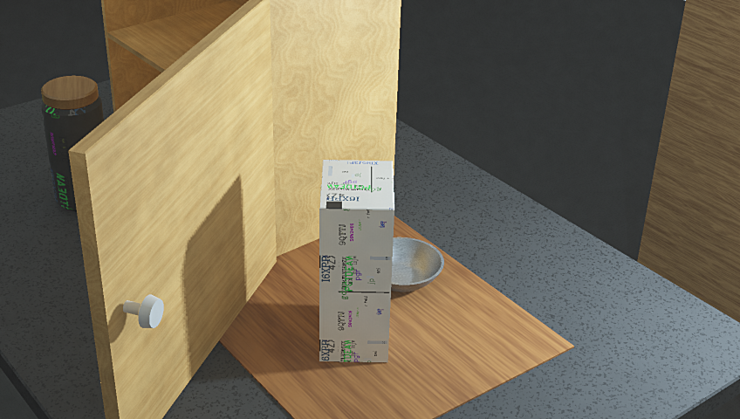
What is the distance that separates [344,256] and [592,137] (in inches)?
96.75

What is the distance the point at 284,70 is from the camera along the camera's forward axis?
44.28 inches

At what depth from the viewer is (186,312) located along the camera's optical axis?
1014mm

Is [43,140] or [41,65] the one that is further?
[41,65]

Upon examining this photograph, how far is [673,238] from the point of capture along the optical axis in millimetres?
2487

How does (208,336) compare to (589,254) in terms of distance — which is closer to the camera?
(208,336)

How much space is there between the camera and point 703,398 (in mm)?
1053

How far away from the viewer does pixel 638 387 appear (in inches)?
41.91

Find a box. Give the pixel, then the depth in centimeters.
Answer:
(355,260), 101.7 centimeters

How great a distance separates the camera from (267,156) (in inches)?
44.76

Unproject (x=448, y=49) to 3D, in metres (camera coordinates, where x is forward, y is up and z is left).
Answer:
(3.897, 0.570, -0.278)

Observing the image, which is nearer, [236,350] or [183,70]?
[183,70]

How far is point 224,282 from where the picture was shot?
42.91 inches

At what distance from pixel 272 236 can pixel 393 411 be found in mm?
270

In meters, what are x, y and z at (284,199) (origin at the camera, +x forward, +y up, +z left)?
(1.205, 0.011, 0.095)

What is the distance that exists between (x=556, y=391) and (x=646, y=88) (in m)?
2.769

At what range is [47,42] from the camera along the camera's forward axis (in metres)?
3.863

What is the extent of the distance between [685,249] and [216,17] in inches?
56.37
